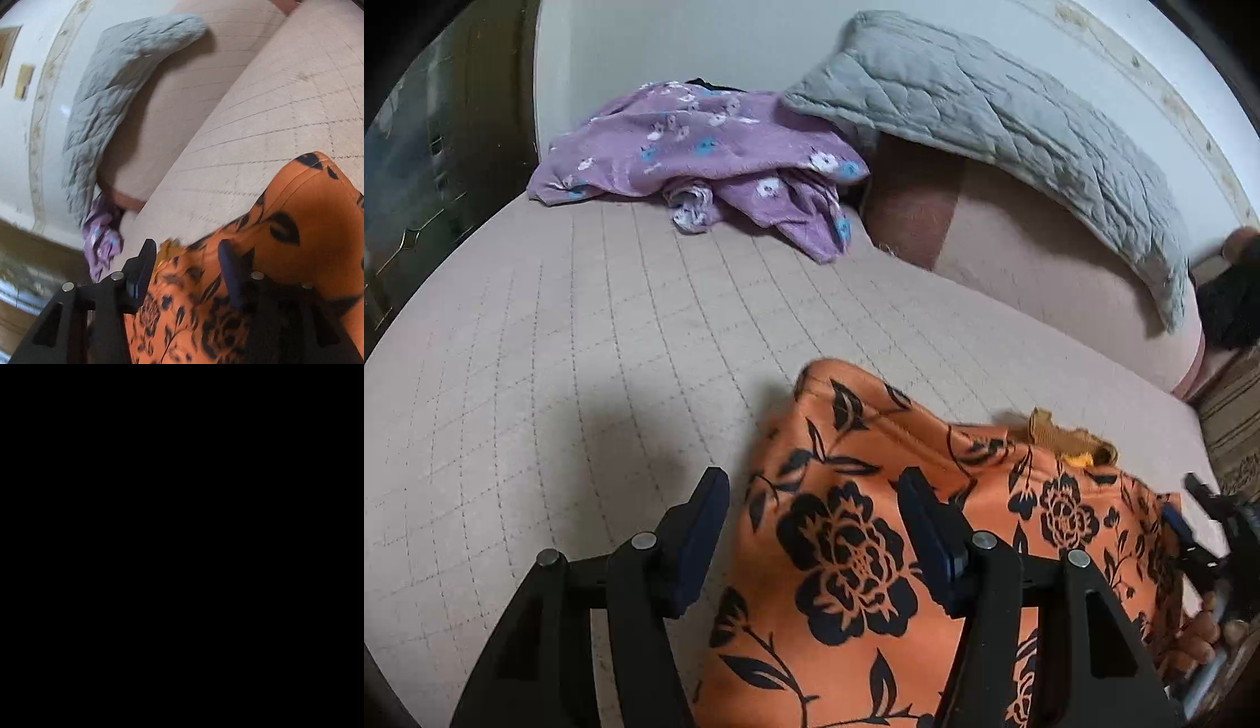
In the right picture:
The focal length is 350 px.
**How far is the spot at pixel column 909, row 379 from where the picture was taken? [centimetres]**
25.1 centimetres.

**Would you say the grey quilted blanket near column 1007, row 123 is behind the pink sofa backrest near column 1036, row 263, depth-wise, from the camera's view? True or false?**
false

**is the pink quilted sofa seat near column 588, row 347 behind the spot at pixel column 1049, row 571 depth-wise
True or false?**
true

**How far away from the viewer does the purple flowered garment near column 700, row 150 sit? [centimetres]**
Its depth is about 25.8 centimetres.

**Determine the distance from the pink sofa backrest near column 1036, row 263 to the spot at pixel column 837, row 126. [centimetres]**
That's roughly 29.1 centimetres.

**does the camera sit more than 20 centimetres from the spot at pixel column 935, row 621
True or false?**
false

